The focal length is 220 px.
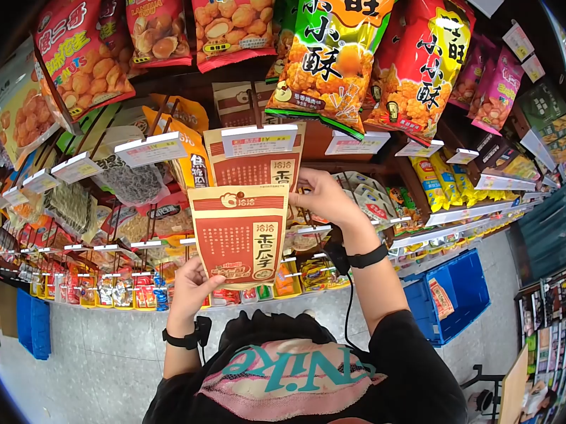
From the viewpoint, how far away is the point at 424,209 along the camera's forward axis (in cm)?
51.9

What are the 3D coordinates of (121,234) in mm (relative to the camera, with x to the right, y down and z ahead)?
(-508, 64, 541)

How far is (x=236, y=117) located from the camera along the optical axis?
1.164 ft

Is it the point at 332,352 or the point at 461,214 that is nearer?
the point at 332,352

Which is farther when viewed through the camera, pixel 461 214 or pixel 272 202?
pixel 461 214

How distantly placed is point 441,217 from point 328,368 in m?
0.530

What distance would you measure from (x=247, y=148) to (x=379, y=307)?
343 millimetres

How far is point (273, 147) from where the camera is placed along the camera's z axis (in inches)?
9.53

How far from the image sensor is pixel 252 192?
0.891 feet

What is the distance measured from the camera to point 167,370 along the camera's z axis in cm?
30.4

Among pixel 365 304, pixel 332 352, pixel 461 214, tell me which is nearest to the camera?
pixel 332 352

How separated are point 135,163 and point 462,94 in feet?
1.720

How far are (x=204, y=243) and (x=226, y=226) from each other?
44mm

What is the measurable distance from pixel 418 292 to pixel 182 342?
1051 millimetres

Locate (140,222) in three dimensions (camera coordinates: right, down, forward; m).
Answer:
(-0.445, 0.028, 0.573)

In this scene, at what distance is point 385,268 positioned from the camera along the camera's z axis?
13.52 inches

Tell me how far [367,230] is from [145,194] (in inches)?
17.38

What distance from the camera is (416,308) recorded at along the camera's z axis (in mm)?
869

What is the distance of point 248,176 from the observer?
307mm

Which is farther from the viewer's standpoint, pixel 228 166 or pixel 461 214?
pixel 461 214

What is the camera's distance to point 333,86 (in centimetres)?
15.4

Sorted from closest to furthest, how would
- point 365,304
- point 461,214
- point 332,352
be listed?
1. point 332,352
2. point 365,304
3. point 461,214

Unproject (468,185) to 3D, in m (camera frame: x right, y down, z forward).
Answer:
(0.520, -0.080, 0.442)
